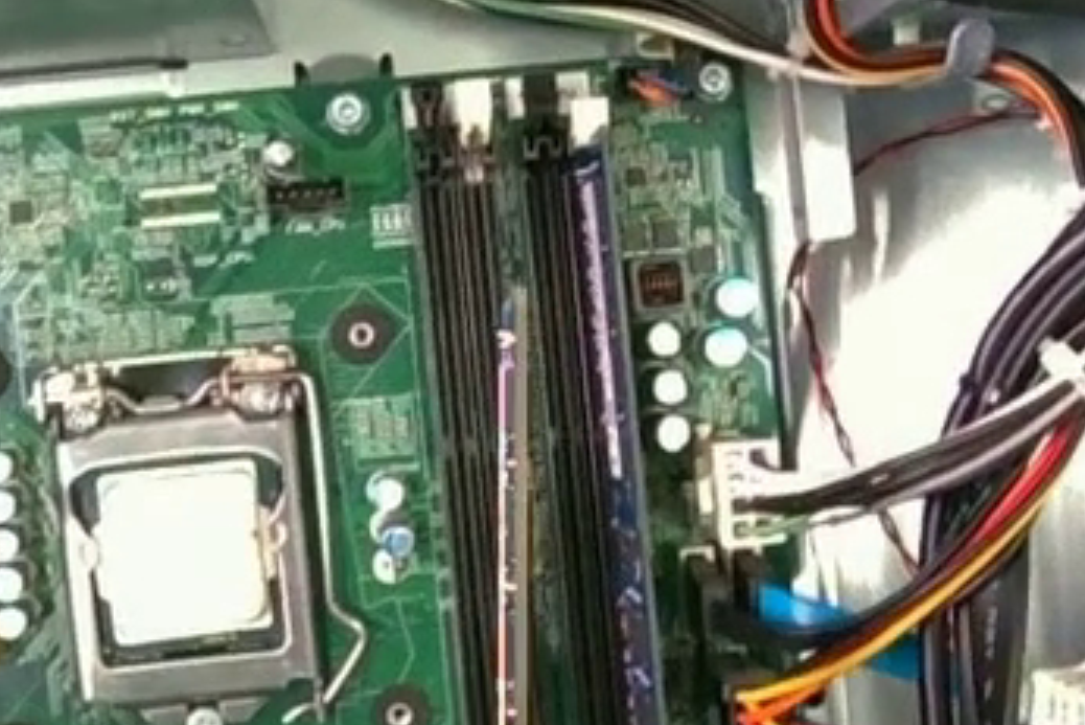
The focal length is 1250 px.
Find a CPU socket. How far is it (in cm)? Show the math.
Position in the image: (183, 453)
Endpoints: (175, 360), (207, 703)
Size in pixels = √((207 - 175)² + (703 - 360)²) = 344 px
True size ≈ 6.7 cm
Depth = focal length × true size / size in pixels = 1250 × 6.7 / 344 = 24.3 cm
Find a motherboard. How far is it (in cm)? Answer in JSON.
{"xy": [29, 553], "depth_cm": 24.0}
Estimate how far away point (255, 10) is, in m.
0.222
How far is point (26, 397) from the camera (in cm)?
24.1
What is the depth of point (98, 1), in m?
0.204
